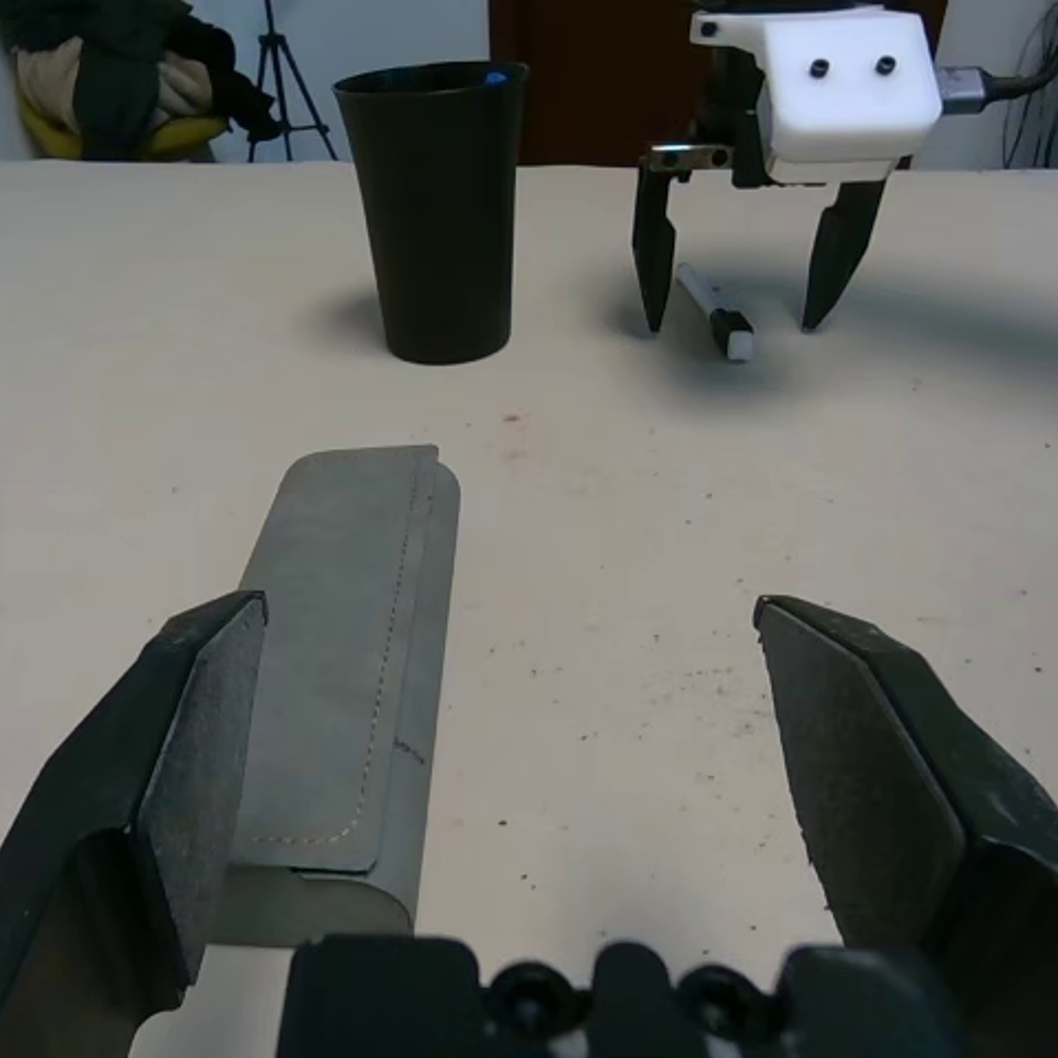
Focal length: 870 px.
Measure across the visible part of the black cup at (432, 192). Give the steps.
Physical size ≈ 13.2 cm
Edges: (432, 65), (432, 362)
Size in pixels = 362 - 65 = 297 px
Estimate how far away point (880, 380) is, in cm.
34.8
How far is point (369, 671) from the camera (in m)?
0.199
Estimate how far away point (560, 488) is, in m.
0.302
